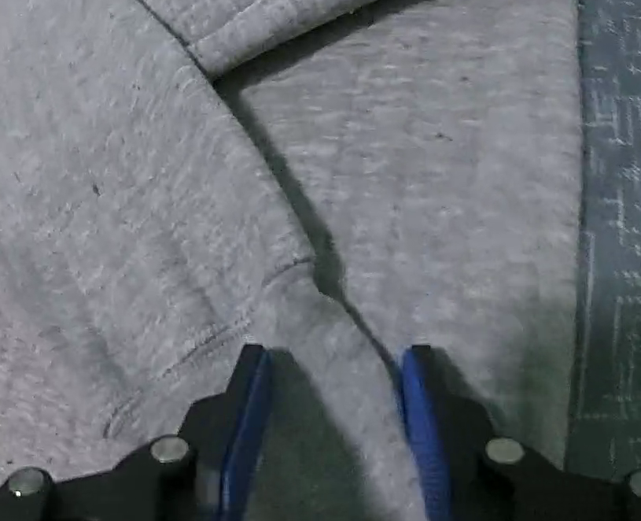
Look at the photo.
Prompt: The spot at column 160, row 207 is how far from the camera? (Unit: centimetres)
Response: roughly 15.0 centimetres

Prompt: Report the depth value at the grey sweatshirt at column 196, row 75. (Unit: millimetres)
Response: roughly 153 millimetres

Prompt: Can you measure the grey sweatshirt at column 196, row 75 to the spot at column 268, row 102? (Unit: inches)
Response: roughly 1.1 inches

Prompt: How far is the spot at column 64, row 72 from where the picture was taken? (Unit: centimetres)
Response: roughly 18.0 centimetres

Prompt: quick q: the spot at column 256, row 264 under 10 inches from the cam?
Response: yes

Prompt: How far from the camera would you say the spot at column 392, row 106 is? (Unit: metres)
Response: roughly 0.141 metres

